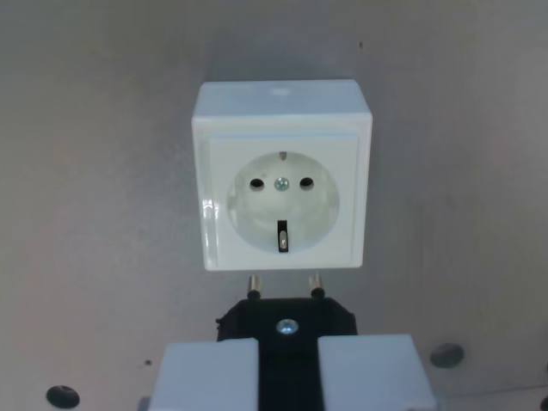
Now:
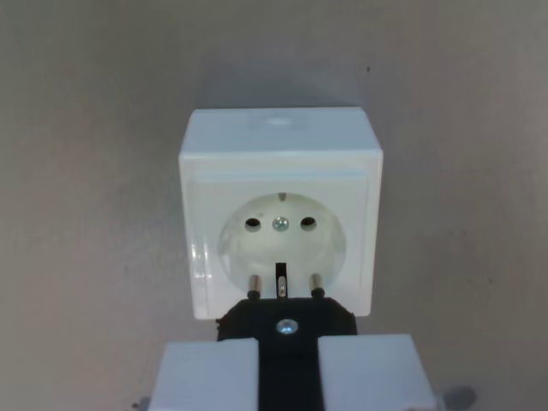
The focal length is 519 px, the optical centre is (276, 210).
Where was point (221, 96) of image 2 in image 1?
[228, 69]
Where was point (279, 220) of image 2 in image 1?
[280, 181]
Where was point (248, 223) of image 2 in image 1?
[252, 183]
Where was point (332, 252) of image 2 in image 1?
[328, 208]
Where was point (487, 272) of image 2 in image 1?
[472, 234]
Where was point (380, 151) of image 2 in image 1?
[370, 115]
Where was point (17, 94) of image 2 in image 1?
[44, 67]
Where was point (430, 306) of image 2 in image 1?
[420, 266]
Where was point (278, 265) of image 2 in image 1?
[279, 222]
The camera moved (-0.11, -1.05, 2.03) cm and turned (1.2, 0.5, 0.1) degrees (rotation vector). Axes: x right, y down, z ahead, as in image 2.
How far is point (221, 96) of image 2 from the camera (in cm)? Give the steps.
Match in image 1: (228, 69)
Lens distortion: small
Without the rotation = (228, 69) rotated by (-1.2, -0.5, -0.1) degrees = (223, 81)
Shift in y = 81 - 96 = -15 px
Pixels from centre = 81 - 210 = -129 px
Depth = (focal length × move down - pixels from centre × move ahead) / shift = (519 × (-1.05) - (-129) × 2.03) / (-15) = (-544.95 - (-261.87)) / (-15) = -283.08 / (-15) = 18.9 cm
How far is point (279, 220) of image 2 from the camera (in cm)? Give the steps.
Match in image 1: (280, 181)
Lens distortion: small
Without the rotation = (280, 181) rotated by (-1.2, -0.5, -0.1) degrees = (275, 192)
Shift in y = 192 - 220 = -28 px
Pixels from centre = 192 - 210 = -18 px
Depth = (focal length × move down - pixels from centre × move ahead) / shift = (519 × (-1.05) - (-18) × 2.03) / (-28) = (-544.95 - (-36.54)) / (-28) = -508.41 / (-28) = 18.2 cm
